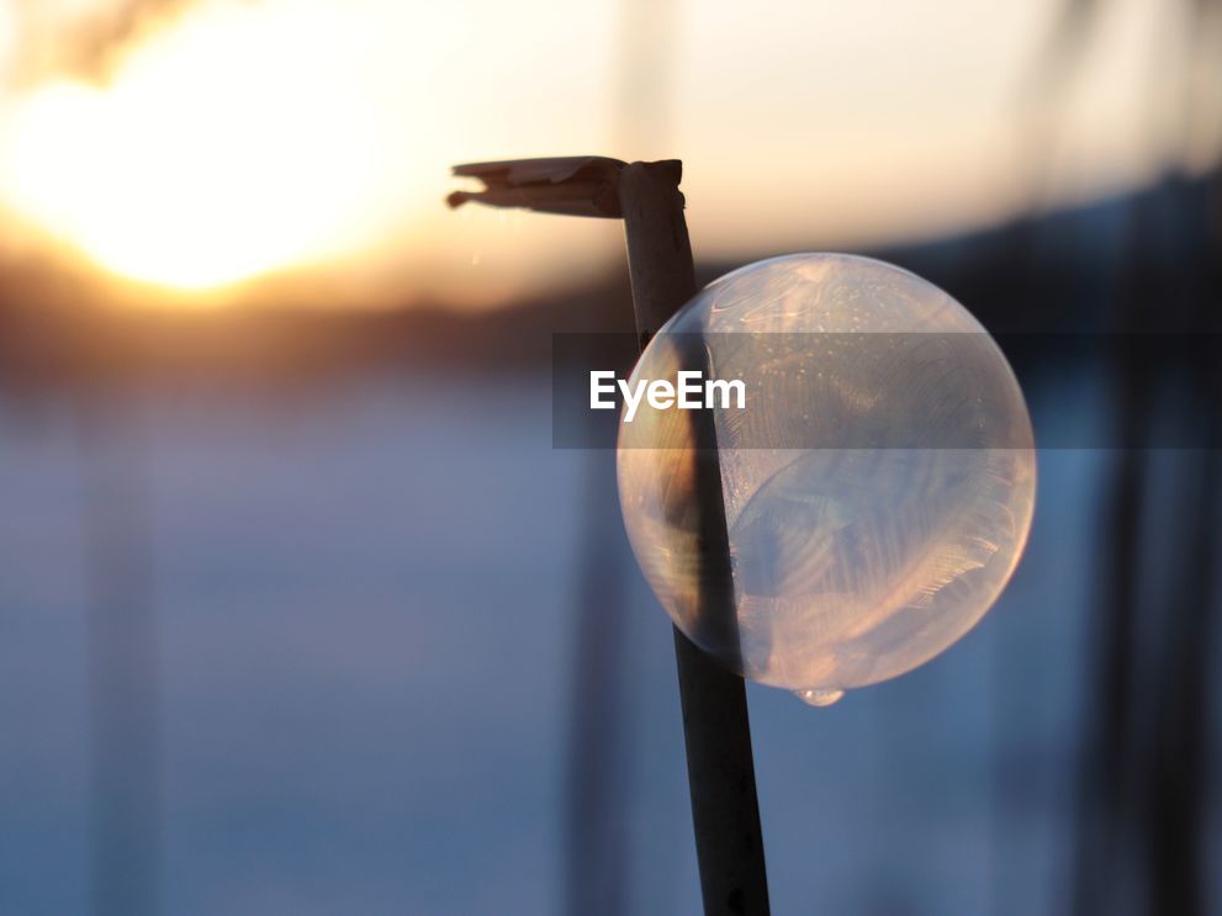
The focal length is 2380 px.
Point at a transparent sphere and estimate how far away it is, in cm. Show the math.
Location: (828, 472)
Edge pixels: (818, 703), (837, 254)
Size in the image = √((837 - 818)² + (703 - 254)²) = 449 px
True size ≈ 5.0 cm
Depth = focal length · true size / size in the image = 2380 · 5.0 / 449 = 26.5 cm
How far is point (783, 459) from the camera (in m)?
0.263
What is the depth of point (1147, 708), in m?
0.326
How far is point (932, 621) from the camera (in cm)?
27.5
